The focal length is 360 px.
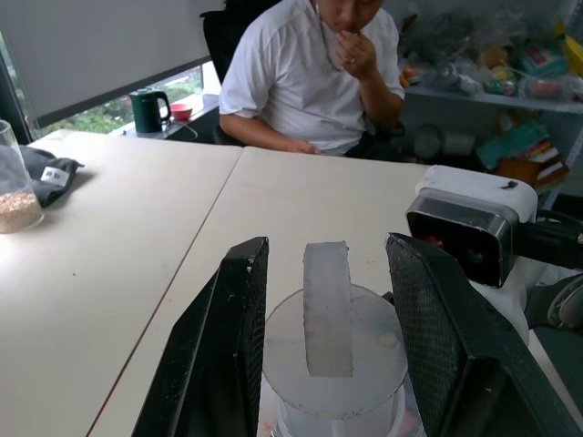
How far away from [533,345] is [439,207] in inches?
11.33

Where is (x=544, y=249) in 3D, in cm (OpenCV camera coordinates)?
(9.8, 1.2, 13.8)

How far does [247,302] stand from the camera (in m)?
0.070

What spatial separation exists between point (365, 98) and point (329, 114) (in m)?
0.110

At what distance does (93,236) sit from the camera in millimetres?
448

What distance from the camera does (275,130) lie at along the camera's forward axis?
1.043 meters

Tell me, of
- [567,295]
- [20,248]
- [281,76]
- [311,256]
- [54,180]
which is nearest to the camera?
[311,256]

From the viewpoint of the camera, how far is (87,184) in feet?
1.805

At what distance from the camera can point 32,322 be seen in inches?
13.05

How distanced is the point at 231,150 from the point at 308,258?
0.629 m

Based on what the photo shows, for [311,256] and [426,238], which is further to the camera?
[426,238]

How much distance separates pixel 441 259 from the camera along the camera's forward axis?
7.8 cm

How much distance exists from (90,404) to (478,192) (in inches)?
11.97

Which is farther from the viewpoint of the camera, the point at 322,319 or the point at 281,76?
the point at 281,76

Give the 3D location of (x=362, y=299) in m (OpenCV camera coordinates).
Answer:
(0.021, 0.023, 0.103)

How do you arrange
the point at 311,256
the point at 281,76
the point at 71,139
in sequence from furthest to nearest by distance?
1. the point at 281,76
2. the point at 71,139
3. the point at 311,256

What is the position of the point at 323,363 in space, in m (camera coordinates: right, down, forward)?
(0.008, 0.033, 0.082)

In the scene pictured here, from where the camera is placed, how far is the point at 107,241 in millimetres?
440

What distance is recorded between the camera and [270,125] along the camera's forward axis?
1044mm

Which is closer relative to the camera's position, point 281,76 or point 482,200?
point 482,200

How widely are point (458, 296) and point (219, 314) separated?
4.4cm

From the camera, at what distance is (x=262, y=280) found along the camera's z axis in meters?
0.093

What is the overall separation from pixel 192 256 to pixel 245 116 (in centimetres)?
64.9
